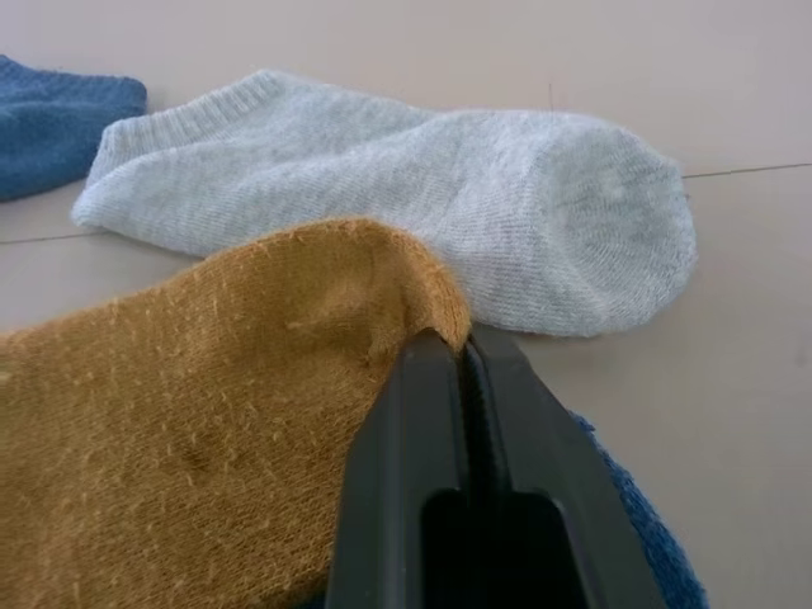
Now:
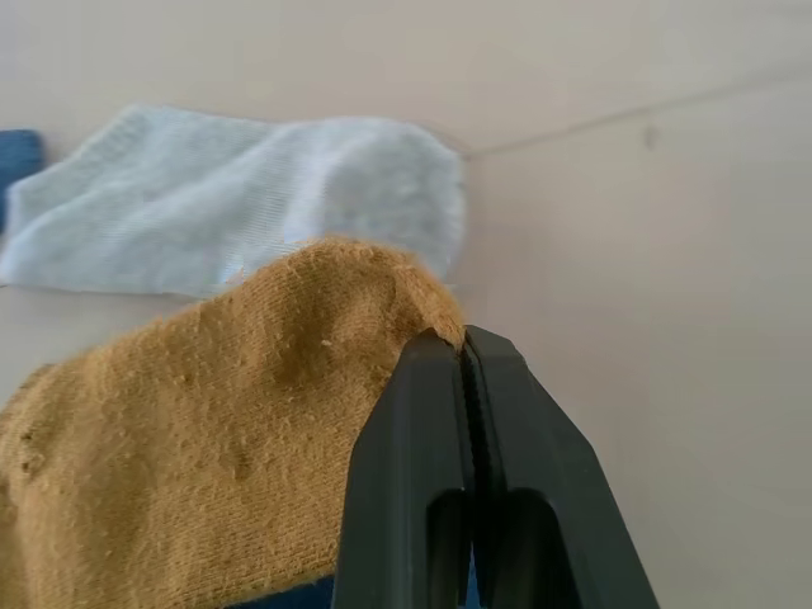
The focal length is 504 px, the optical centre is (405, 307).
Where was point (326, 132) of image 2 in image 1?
[507, 120]
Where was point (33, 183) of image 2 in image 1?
[135, 125]
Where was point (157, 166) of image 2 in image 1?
[289, 130]
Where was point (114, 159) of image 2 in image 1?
[237, 116]
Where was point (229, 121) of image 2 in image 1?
[376, 100]
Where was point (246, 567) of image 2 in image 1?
moved
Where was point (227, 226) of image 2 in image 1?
[377, 201]
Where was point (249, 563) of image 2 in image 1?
moved
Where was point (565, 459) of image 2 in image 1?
on the gripper
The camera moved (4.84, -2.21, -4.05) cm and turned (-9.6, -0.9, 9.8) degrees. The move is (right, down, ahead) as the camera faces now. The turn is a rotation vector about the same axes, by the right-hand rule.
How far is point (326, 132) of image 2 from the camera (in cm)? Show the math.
In image 1: (507, 120)
Lens distortion: small
With the camera's turn undone = (507, 120) rotated by (9.6, 0.9, -9.8) degrees = (480, -1)
Disparity in x = 480 - 326 = 154 px
Pixels from centre = 480 - 405 = 75 px
Depth = (focal length * move right - pixels from centre * move ahead) / disparity = (504 * 4.84 - 75 * (-4.05)) / 154 = (2439.36 - (-303.75)) / 154 = 2743.11 / 154 = 17.8 cm
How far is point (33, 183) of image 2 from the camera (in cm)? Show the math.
In image 1: (135, 125)
Lens distortion: small
With the camera's turn undone = (135, 125) rotated by (9.6, 0.9, -9.8) degrees = (90, 78)
Disparity in y = 78 - 183 = -105 px
Pixels from centre = 78 - 307 = -229 px
Depth = (focal length * move down - pixels from centre * move ahead) / disparity = (504 * (-2.21) - (-229) * (-4.05)) / (-105) = (-1113.84 - 927.45) / (-105) = -2041.29 / (-105) = 19.4 cm
